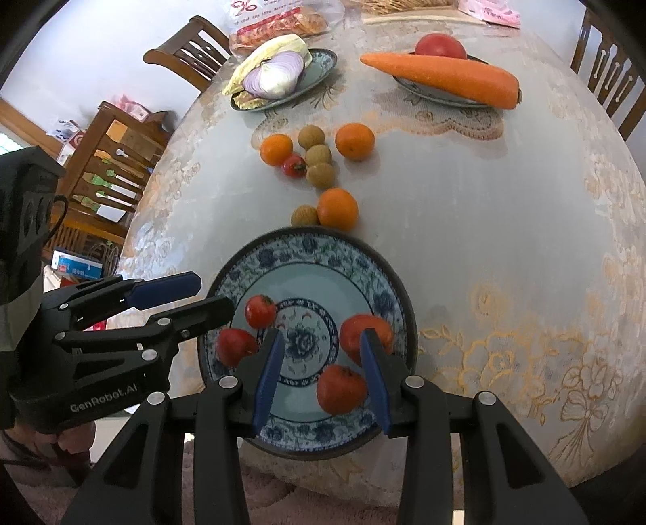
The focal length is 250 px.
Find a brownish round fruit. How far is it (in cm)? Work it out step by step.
Position in the image: (321, 175)
Edge pixels: (306, 176), (335, 176)
Size in the image = 335 − 306 = 29 px
Real size ≈ 2.5 cm
Distance from the camera = focal length × real size ÷ size in the image = 250 × 2.5 ÷ 29 = 21.6 cm
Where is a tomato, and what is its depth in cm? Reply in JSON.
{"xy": [342, 391], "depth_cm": 13.4}
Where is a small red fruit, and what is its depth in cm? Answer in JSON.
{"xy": [236, 343], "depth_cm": 16.9}
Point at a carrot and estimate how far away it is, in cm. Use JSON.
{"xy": [465, 79], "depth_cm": 15.0}
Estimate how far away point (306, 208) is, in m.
0.19
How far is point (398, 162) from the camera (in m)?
0.20
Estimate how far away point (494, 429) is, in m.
0.05
